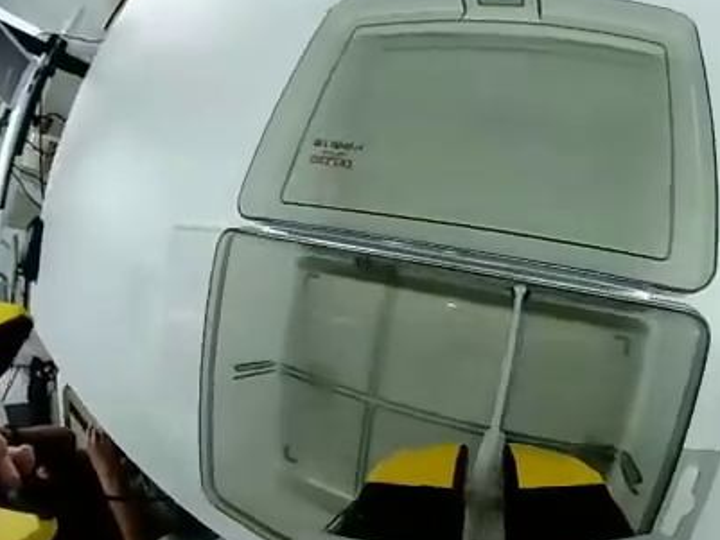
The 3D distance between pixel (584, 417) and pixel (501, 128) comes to 4.4 inches.
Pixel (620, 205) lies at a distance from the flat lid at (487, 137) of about 2.1 inches.
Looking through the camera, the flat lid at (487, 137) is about 4.9 inches away.
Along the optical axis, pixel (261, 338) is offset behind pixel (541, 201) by 2.1 inches.
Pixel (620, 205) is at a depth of 3.9 inches.
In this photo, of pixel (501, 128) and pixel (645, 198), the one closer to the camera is pixel (645, 198).
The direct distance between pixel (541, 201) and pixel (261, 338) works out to 5.0 inches.
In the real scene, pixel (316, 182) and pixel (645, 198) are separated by 4.7 inches, point to point.
